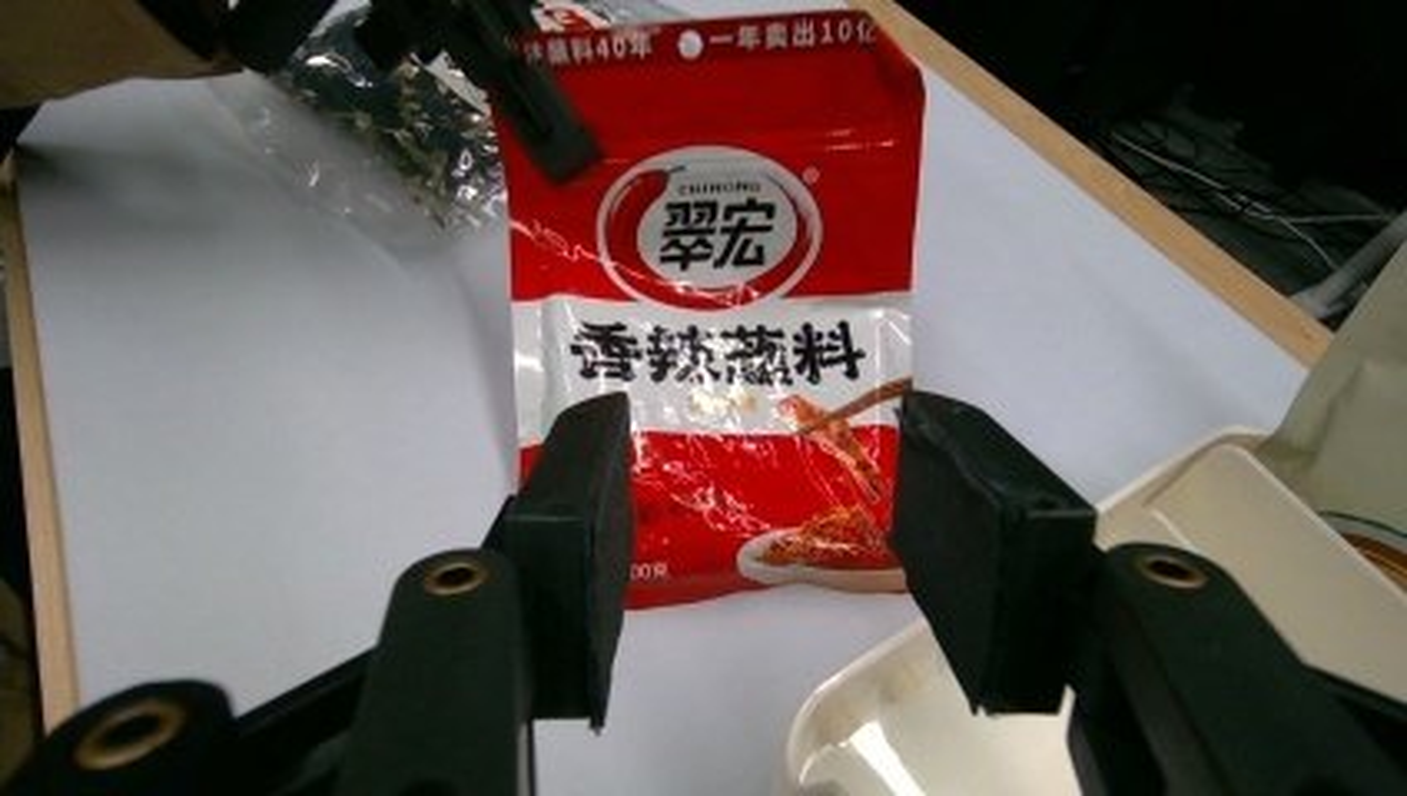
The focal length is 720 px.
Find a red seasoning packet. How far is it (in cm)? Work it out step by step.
Pixel: (715, 257)
Endpoints: (515, 321), (906, 299)
Apparent size = √((906 − 515)² + (321 − 299)²) = 392 px
Real size ≈ 14.6 cm
Distance from the camera = focal length × real size / apparent size = 720 × 14.6 / 392 = 26.8 cm
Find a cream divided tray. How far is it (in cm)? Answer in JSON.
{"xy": [887, 737], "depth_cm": 22.5}
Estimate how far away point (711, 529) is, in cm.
24.2
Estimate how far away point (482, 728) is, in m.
0.05
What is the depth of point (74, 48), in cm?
26.0
